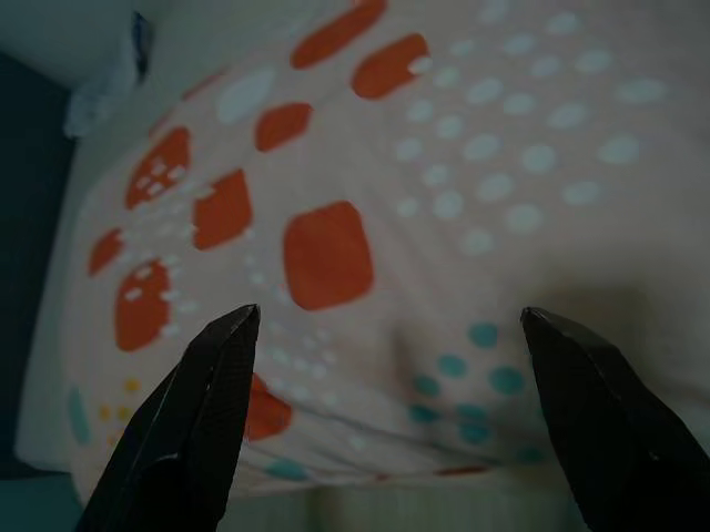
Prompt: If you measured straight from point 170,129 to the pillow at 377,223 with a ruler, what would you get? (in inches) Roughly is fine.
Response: I'd say 10in.

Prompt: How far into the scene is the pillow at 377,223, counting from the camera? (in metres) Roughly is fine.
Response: Depth: 0.23m.

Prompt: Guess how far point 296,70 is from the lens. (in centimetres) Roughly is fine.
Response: About 31cm.

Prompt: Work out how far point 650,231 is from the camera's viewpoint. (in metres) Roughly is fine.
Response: About 0.17m.

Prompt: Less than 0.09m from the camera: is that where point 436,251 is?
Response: no

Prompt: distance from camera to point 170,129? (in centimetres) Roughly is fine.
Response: Somewhere near 38cm.

